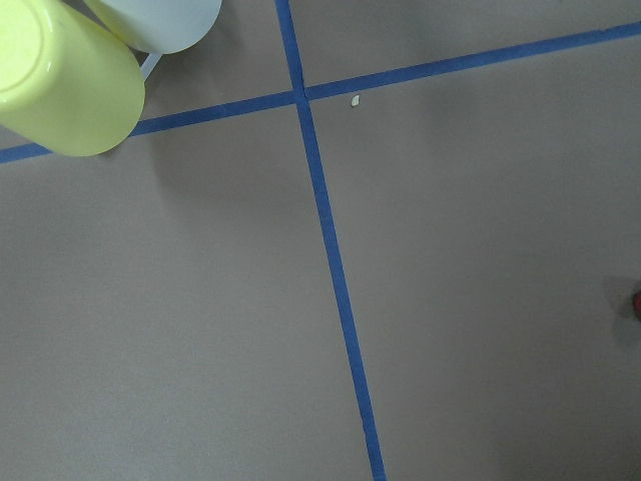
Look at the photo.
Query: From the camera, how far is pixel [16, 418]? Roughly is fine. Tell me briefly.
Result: About 350 mm.
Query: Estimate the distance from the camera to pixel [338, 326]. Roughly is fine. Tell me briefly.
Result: Estimated at 354 mm.
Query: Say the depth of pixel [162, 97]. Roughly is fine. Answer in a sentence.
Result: Pixel [162, 97] sits about 340 mm away.
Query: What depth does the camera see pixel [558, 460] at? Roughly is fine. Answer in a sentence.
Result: That's 366 mm.
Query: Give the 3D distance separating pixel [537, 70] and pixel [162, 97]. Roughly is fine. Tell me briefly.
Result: Close to 278 mm.
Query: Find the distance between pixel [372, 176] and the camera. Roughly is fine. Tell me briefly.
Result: Approximately 348 mm.
